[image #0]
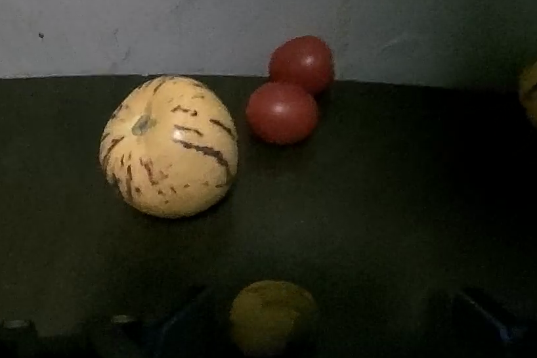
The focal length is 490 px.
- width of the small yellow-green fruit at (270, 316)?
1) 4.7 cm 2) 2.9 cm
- 2
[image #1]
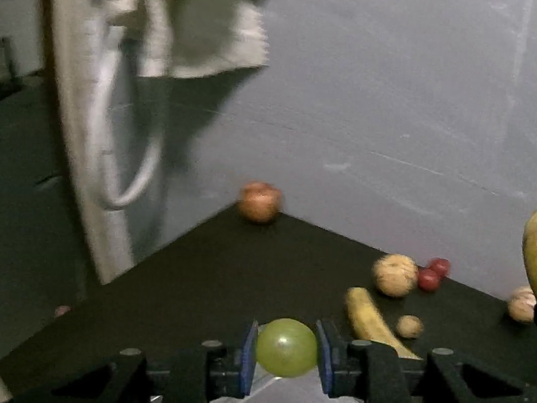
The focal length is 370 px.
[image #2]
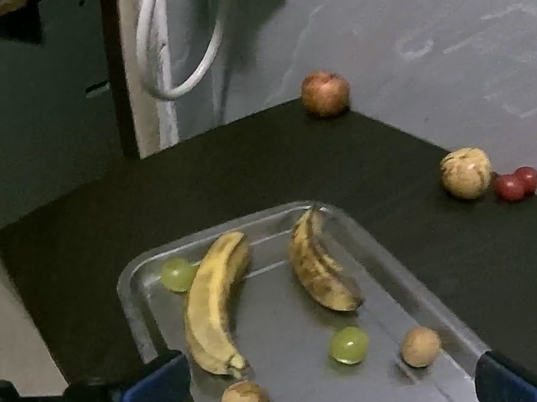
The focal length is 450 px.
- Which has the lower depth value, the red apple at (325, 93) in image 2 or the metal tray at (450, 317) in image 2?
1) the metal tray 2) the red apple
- 1
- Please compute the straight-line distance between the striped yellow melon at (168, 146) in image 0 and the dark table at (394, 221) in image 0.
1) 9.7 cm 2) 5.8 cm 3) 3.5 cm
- 1
